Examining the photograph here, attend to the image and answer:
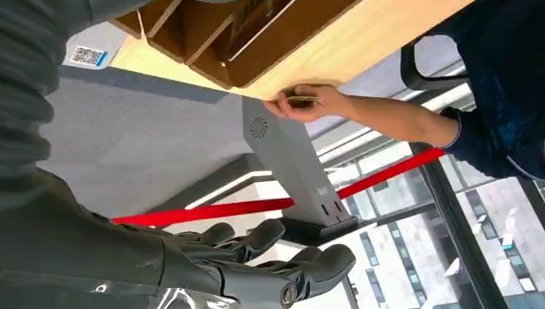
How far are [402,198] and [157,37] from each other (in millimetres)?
3638

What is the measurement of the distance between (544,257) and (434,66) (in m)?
1.875

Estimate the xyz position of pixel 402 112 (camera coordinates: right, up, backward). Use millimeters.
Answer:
(246, 79, -621)

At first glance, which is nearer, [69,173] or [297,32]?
[297,32]

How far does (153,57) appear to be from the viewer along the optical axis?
35.5 cm

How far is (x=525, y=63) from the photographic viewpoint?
61.4 cm

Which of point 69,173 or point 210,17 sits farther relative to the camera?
point 69,173

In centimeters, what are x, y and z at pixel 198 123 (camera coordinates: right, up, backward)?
(-53.2, 22.5, -233.2)

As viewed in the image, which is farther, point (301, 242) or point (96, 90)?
point (96, 90)

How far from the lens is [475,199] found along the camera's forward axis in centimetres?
310.1

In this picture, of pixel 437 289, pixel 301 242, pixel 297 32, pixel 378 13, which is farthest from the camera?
pixel 437 289

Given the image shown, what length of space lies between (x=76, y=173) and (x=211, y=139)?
1061 millimetres

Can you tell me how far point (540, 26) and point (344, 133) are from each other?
2.719 m

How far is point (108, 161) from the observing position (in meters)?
2.433

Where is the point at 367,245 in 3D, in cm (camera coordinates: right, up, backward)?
(106.8, -101.8, -361.8)

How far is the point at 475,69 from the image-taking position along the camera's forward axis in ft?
2.271

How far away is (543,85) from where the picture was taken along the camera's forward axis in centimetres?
59.6

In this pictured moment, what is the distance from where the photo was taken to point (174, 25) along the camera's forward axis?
185 millimetres

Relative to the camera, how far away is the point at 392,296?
343.9cm

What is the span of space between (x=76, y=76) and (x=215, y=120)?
40.38 inches

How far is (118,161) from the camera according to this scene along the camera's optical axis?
8.178ft

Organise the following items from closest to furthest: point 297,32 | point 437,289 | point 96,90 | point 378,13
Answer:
point 297,32 → point 378,13 → point 96,90 → point 437,289

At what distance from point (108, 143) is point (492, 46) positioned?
85.86 inches
